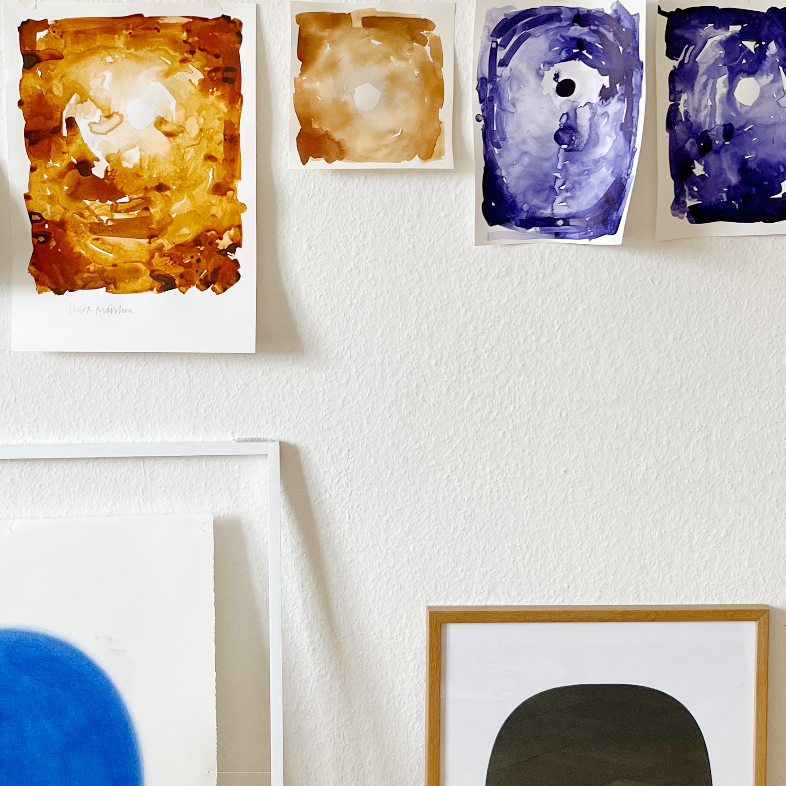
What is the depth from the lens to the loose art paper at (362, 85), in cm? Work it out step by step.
Edge pixels: (371, 7), (371, 167)
Real size across the line of sight ≈ 19.1 cm
Size in pixels = 167 - 7 = 160 px
Focal length ≈ 1360 px
Distance from the camera = focal length · real size / size in pixels = 1360 · 19.1 / 160 = 162.4 cm
